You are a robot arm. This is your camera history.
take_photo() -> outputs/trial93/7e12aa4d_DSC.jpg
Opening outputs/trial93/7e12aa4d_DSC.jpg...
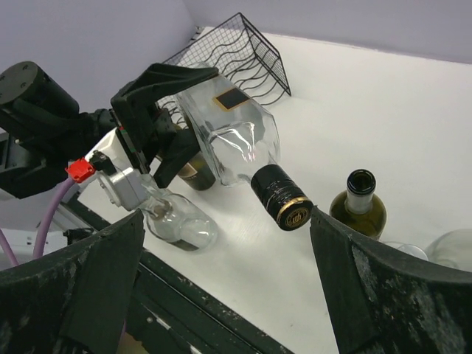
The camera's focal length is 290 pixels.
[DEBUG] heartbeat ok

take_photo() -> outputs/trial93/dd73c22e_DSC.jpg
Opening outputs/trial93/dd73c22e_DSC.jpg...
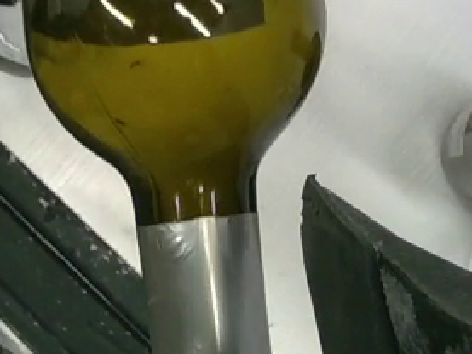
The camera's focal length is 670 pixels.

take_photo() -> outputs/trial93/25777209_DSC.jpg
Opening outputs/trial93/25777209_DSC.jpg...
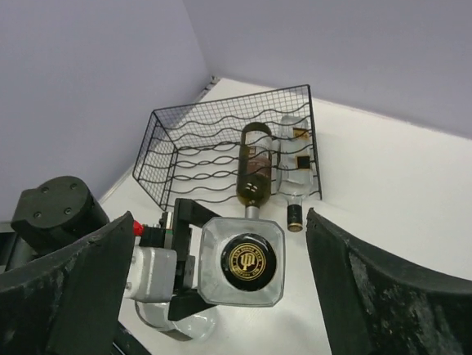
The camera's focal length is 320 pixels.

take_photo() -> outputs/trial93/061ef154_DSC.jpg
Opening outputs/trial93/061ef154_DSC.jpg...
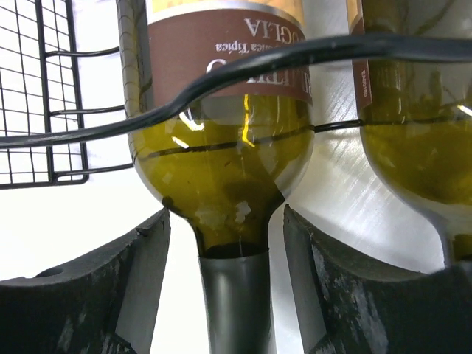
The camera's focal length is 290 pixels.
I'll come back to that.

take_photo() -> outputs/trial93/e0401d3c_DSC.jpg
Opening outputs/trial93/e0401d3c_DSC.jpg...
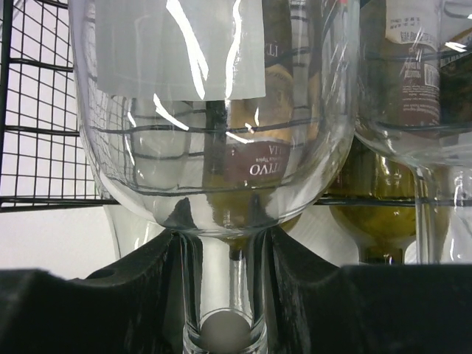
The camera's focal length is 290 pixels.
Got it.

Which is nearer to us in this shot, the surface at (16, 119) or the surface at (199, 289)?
surface at (199, 289)
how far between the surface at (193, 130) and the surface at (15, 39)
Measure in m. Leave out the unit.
0.33
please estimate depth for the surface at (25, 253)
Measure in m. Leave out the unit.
0.29
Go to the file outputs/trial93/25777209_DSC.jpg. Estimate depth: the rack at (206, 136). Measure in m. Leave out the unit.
0.88
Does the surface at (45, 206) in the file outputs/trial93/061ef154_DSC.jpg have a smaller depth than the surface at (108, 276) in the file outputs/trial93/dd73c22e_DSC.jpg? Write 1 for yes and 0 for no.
1
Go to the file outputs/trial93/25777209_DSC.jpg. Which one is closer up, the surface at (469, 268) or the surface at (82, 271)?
surface at (82, 271)
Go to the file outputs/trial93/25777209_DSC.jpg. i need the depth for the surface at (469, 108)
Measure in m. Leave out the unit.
0.64
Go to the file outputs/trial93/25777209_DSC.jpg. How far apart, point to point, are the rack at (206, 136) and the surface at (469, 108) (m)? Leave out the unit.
0.60
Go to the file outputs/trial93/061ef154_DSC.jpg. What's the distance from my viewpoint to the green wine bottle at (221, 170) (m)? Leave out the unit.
0.09
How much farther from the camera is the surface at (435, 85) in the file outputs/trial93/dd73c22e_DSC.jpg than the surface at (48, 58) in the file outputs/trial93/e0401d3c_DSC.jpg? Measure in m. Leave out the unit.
0.16
